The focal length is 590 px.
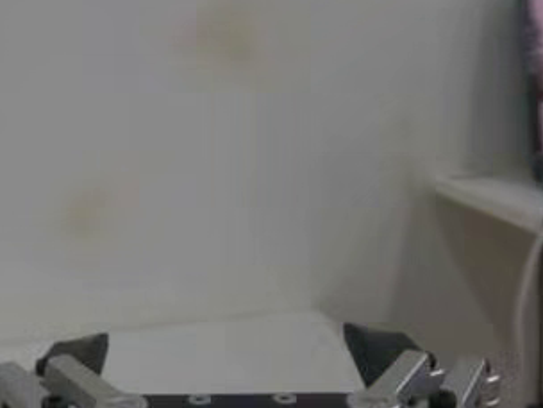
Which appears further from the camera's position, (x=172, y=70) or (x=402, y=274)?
(x=402, y=274)

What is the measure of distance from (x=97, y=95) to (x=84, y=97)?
1.3 centimetres

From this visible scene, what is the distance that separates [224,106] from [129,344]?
28.5 cm

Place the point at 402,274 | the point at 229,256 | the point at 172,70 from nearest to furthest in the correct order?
the point at 172,70 → the point at 229,256 → the point at 402,274

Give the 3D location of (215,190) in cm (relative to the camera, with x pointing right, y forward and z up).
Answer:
(-6.7, 67.8, 1.5)

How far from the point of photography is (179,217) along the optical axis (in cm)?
67.0

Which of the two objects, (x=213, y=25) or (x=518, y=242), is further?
(x=518, y=242)

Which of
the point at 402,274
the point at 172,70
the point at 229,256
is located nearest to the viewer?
the point at 172,70

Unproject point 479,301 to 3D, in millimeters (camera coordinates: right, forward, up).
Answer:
(285, 857, -135)

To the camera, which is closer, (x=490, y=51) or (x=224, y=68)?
(x=224, y=68)

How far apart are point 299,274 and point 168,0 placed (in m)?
0.36

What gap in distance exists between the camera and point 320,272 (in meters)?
0.76

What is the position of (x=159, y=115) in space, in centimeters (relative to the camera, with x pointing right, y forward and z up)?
(-12.3, 63.5, 9.7)

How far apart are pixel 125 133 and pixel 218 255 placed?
0.596 ft

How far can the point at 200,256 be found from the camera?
69.1cm

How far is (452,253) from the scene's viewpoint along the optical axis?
32.30 inches

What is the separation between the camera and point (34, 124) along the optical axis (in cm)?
58.8

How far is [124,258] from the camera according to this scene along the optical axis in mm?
657

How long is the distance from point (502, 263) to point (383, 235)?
19.8cm

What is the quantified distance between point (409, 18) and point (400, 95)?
0.294 ft

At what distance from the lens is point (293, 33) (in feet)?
2.19

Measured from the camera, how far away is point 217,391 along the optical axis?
56.7 cm

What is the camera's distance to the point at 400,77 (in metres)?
0.73
